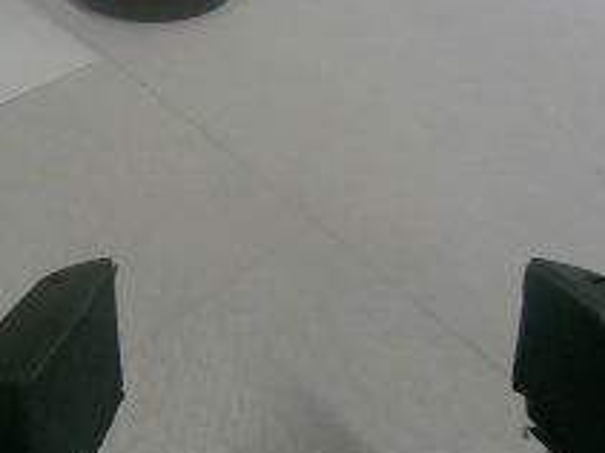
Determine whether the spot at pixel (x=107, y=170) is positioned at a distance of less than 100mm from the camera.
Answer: No.
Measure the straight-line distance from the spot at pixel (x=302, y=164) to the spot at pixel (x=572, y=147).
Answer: ~91mm.
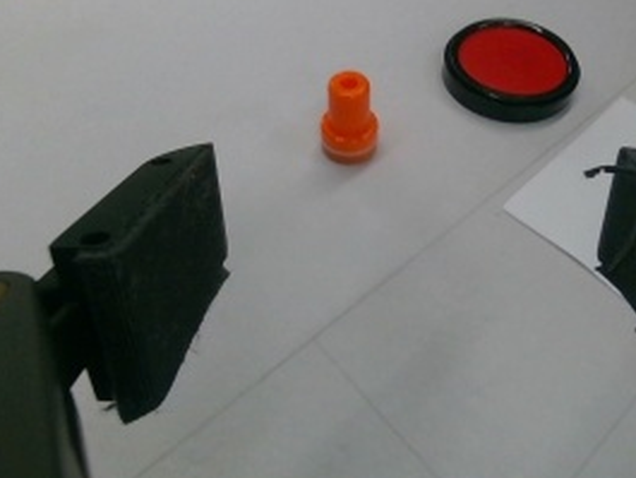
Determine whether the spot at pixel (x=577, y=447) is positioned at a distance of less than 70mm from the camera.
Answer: No.
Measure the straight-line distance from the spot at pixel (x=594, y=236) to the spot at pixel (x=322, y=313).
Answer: ~117mm.
